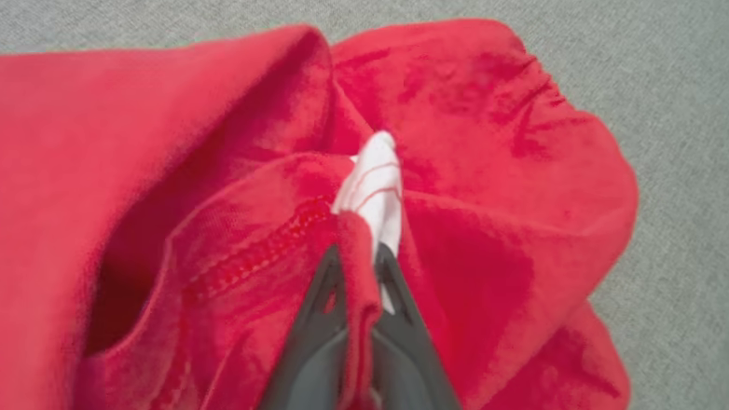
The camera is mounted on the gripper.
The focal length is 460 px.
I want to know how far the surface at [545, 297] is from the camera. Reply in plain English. Seen from the camera, the surface at [545, 297] lies at a depth of 10.2 cm.
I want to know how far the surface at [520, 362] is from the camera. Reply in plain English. Seen from the camera, the surface at [520, 362] lies at a depth of 10.1 cm.
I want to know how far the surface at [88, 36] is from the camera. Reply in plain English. Seen from the camera, the surface at [88, 36] lies at a depth of 17.7 cm.
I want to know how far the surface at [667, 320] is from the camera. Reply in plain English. Seen from the camera, the surface at [667, 320] lies at a depth of 16.1 cm.
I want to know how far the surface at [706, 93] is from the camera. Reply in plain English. Seen from the camera, the surface at [706, 93] lies at a depth of 21.0 cm.
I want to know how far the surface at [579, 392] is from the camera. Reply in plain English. Seen from the camera, the surface at [579, 392] lies at a depth of 10.8 cm.
